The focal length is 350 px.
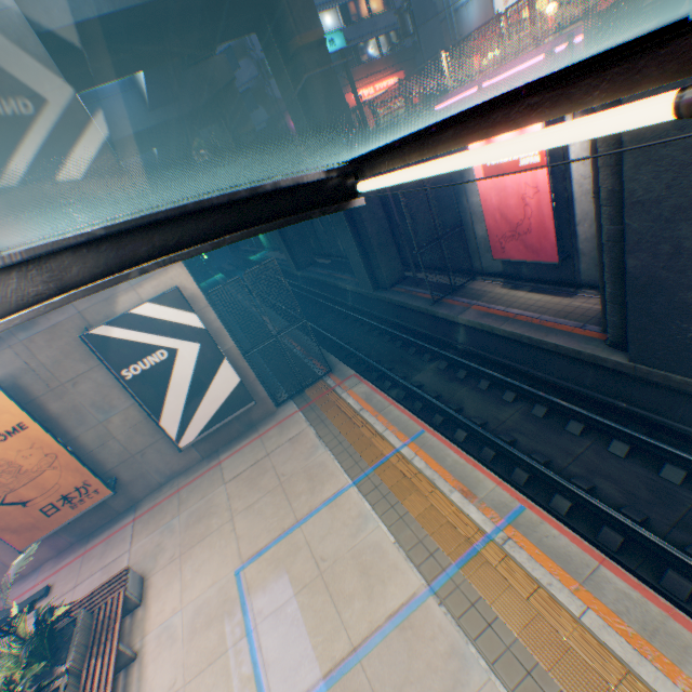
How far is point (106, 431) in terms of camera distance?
10547 mm

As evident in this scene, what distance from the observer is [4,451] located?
885 cm

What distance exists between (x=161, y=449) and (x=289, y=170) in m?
28.6

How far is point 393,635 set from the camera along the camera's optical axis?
570 centimetres

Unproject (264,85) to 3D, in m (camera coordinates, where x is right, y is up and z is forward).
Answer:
(-6.81, 21.70, 28.88)

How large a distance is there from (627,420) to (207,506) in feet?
37.9

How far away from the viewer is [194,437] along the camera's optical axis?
428 inches

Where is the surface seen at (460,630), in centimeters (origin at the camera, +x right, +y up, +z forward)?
(179, -447, 543)

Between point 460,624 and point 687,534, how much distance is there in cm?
457

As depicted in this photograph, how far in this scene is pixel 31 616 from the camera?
9.14 m

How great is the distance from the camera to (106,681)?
6.31 metres

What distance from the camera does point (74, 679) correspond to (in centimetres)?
643

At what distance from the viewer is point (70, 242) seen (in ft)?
6.85

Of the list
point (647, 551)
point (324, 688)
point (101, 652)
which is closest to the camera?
point (324, 688)

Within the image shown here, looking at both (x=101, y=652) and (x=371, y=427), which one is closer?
(x=101, y=652)

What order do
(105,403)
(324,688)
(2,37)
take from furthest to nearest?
1. (105,403)
2. (2,37)
3. (324,688)

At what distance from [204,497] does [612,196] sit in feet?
42.0

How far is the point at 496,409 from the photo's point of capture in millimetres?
10453

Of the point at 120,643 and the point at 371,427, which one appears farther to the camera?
the point at 371,427

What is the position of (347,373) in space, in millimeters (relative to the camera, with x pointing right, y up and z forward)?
(62, -1047, 13133)

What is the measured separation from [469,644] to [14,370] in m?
12.0

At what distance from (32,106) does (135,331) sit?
5.55 metres

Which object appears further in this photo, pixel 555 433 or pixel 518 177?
pixel 518 177
